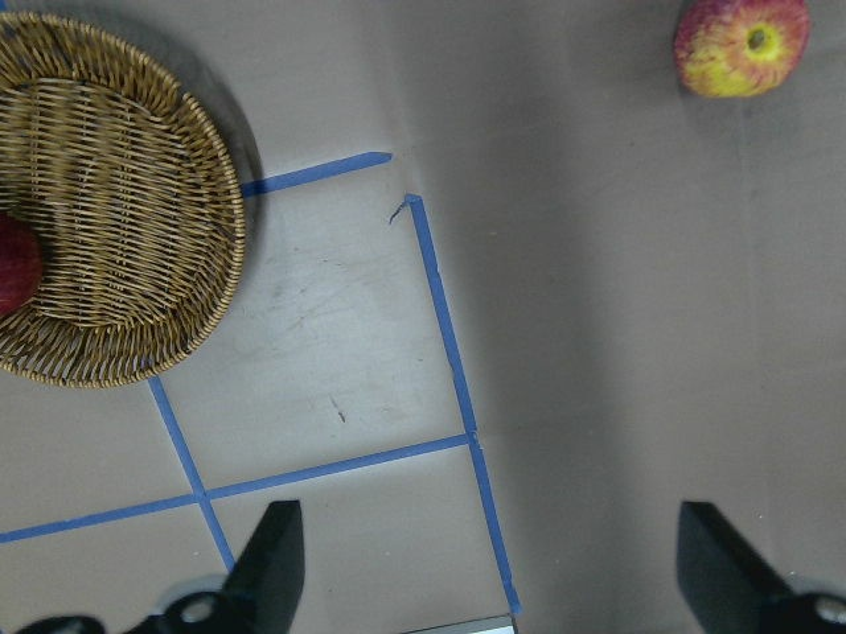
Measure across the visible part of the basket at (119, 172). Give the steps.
Actual size ≈ 23.3 cm
Opposite edges: (122, 41), (122, 383)
Size in the image = 383 − 41 = 342 px
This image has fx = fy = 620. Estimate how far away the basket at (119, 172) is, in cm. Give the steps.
Distance from the camera = focal length × actual size / size in the image = 620 × 23.3 / 342 = 42.2 cm
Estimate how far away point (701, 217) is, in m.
0.458
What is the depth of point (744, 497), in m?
0.540
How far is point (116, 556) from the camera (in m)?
0.553
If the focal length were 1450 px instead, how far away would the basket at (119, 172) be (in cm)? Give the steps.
Distance from the camera = focal length × actual size / size in the image = 1450 × 23.3 / 342 = 98.8 cm
